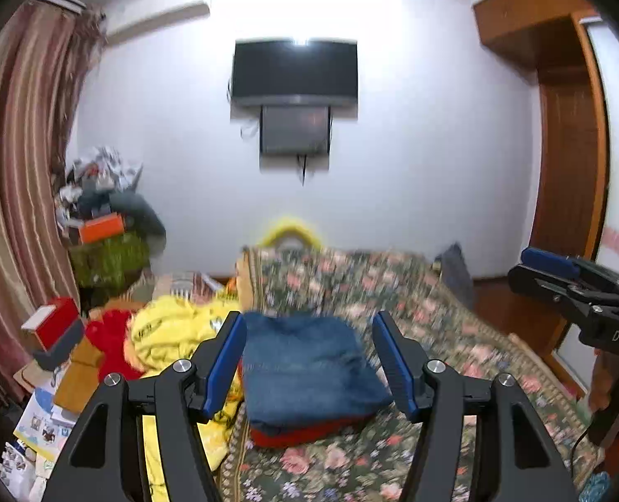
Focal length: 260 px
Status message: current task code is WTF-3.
[request] How far is the folded blue denim garment at (309, 370) from where the picture was taken in centimeters?
[reply] 41.4 cm.
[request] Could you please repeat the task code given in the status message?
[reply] The task code is WTF-3.
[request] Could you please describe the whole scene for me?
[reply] The view shows a bedroom with a flower-patterned bed cover, on which folded blue denim and red fabric are stacked beside a heap of yellow cloth. A dark screen is mounted high on the white wall with a smaller dark panel below it, and striped curtains and piled-up belongings fill the left side. Black gripper fingers with blue pads reach in from the bottom, and part of another similar device is visible at the right.
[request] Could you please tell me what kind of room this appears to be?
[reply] A cluttered bedroom.
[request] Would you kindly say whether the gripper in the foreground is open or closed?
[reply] The gripper is open, with a clear gap between its two blue-padded fingers.
[request] What depth would a depth sensor at the camera report for the crumpled yellow garment at (172, 333) in centimeters?
[reply] 48.7 cm.
[request] Depth to the floral bedspread at (433, 308), please. Report lengths in centimeters.
[reply] 72.9 cm.
[request] Who's farther from the camera here, the spot at pixel (358, 192) or the television at (294, 74)?
[reply] The spot at pixel (358, 192).
